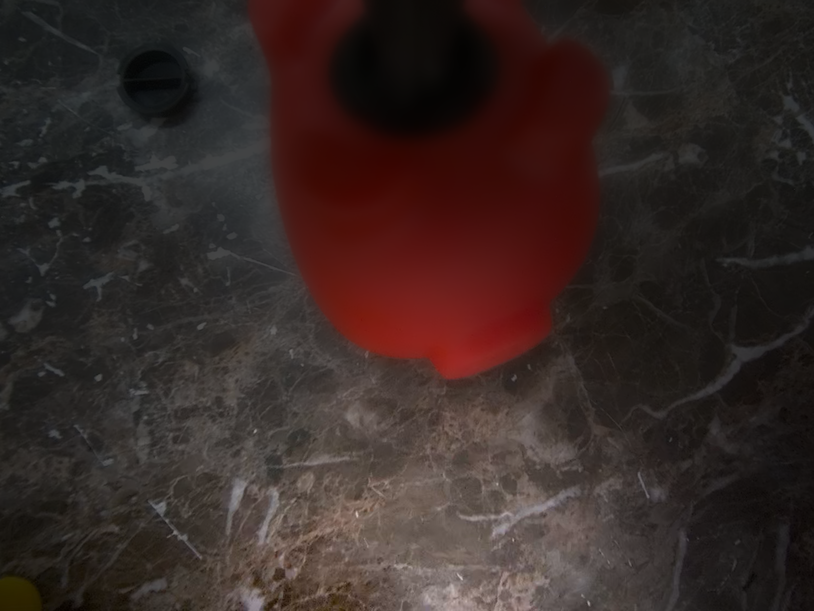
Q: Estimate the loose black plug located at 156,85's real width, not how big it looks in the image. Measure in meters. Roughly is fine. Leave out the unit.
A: 0.03
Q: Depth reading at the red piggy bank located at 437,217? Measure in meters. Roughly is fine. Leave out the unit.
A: 0.08
